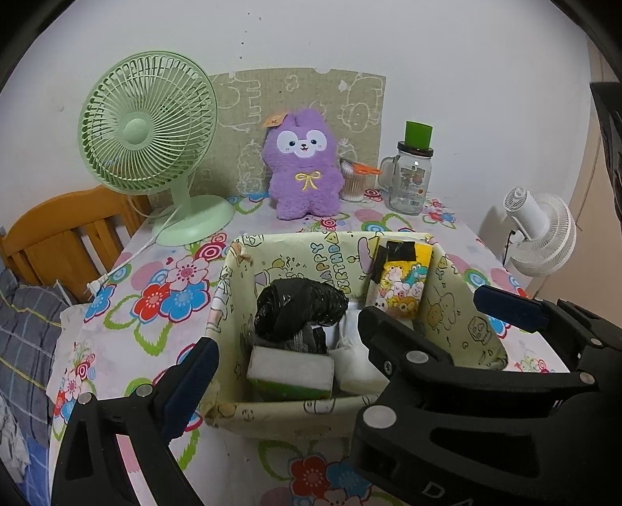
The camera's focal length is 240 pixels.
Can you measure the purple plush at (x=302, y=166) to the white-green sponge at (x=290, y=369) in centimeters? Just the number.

35.0

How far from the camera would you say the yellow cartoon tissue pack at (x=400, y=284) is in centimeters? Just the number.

20.9

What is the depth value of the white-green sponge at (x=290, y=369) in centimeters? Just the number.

13.4

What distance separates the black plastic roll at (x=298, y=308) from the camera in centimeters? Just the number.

16.1

